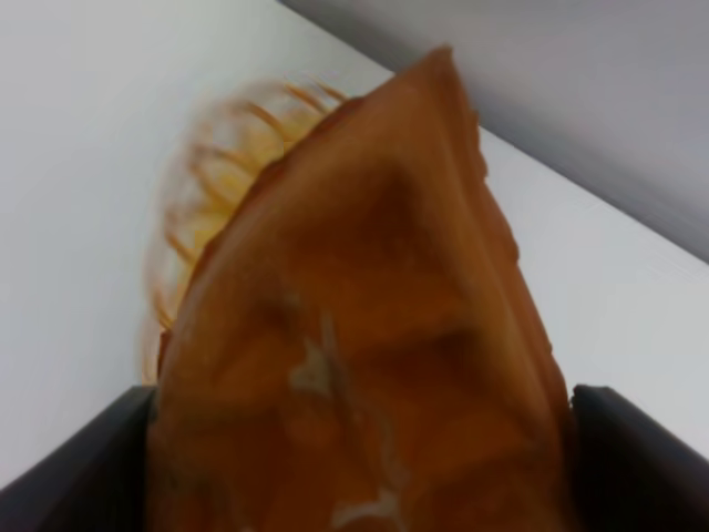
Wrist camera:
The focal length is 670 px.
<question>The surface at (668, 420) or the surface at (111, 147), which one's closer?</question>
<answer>The surface at (668, 420).</answer>
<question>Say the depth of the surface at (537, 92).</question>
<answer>33.4 centimeters.</answer>
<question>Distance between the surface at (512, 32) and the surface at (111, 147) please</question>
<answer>21.4 centimeters.</answer>
